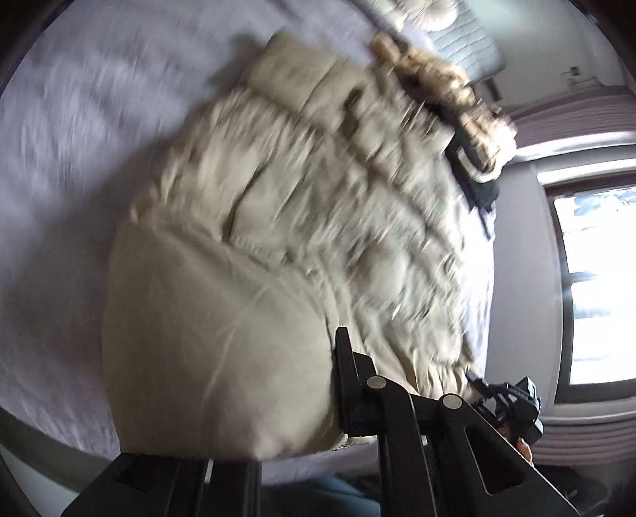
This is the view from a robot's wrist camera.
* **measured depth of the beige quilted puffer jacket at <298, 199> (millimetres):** 217
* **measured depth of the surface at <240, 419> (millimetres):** 61
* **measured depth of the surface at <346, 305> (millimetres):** 232
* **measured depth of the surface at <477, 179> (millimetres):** 602
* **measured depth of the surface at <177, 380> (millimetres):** 63
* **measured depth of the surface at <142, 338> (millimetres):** 70
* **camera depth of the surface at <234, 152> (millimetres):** 183
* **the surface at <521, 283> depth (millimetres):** 1047
